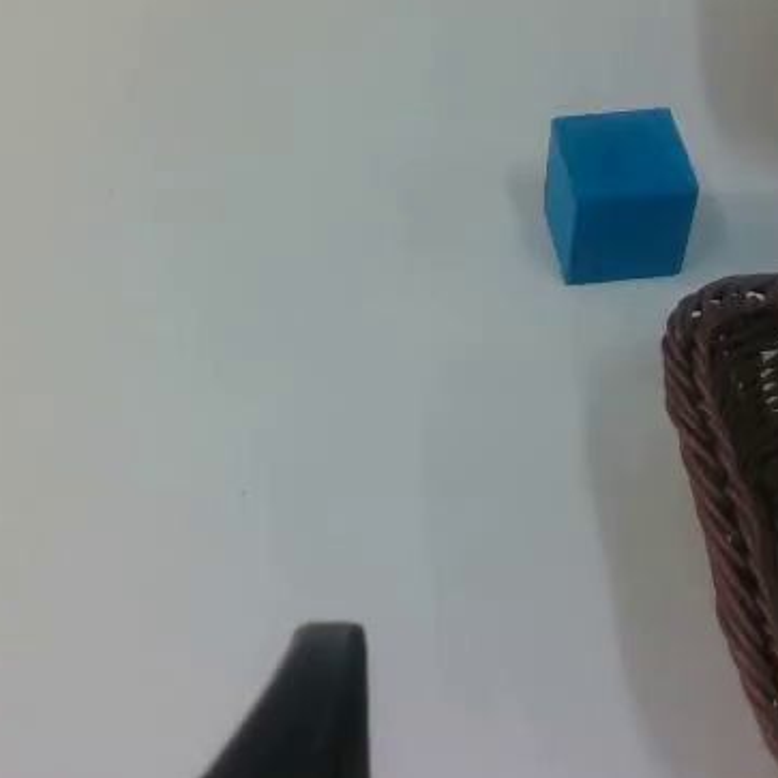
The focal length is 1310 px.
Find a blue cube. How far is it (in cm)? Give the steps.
Pixel: (622, 181)
Edges: (614, 114), (628, 277)
Apparent span = √((628 − 614)² + (277 − 114)²) = 164 px
Physical span ≈ 6.6 cm
Depth = focal length × physical span / apparent span = 1310 × 6.6 / 164 = 52.7 cm
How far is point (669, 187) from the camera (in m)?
0.510
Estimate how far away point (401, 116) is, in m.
0.612
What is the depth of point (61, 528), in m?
0.465
